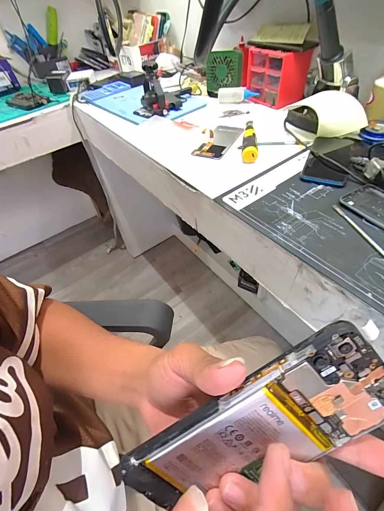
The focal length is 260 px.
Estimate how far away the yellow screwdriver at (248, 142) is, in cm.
56.1
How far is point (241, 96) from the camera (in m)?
0.71
